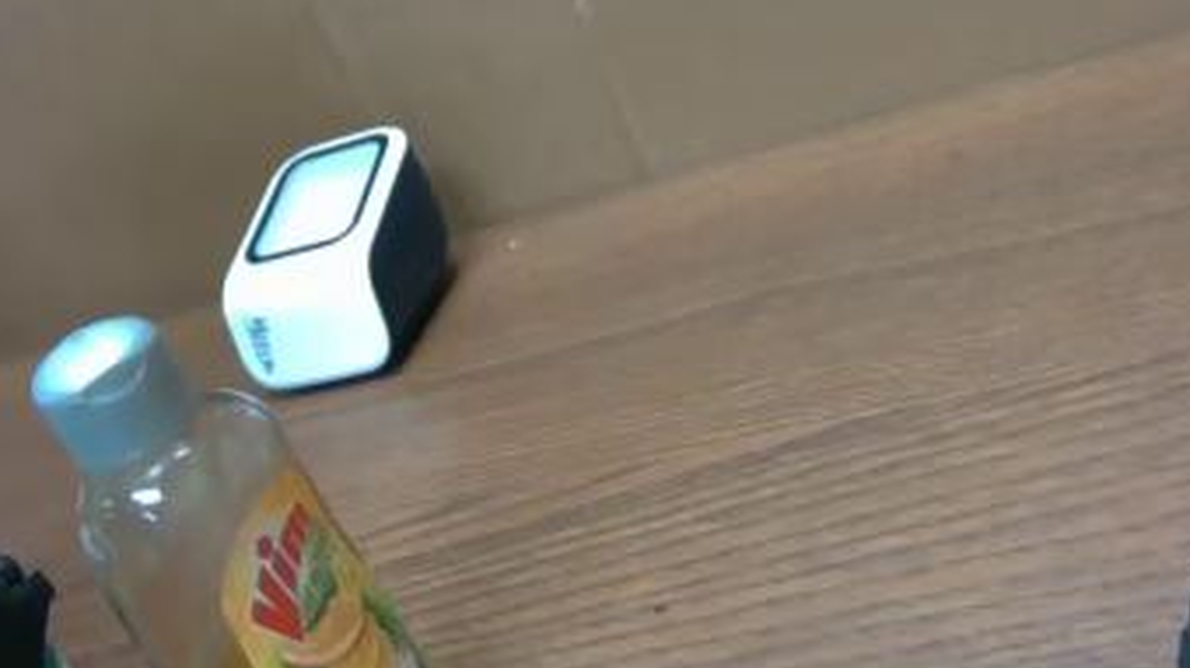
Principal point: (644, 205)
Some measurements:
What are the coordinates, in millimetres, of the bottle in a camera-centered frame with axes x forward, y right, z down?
[280, -97, 98]
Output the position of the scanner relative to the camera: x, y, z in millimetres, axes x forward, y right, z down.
[557, -152, 26]
